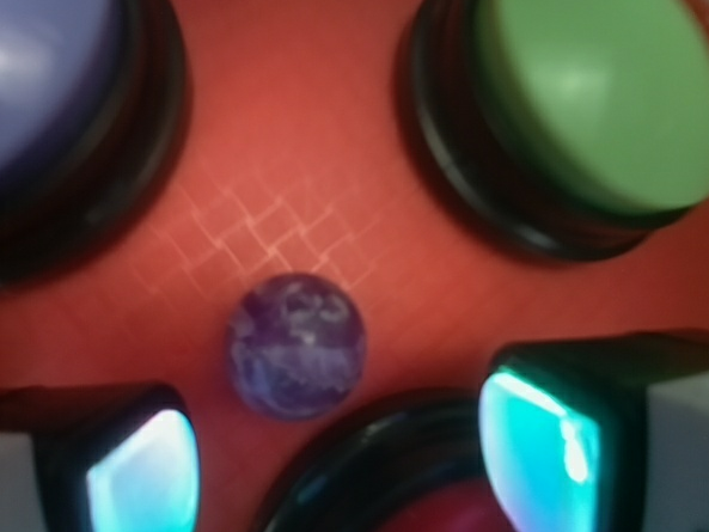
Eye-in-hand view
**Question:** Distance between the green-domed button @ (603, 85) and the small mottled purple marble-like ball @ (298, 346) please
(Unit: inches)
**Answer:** 3.0 in

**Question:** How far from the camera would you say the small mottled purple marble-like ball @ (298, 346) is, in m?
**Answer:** 0.062 m

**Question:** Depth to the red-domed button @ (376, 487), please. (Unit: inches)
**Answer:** 2.6 in

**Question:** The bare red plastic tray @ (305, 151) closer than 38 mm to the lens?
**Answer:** No

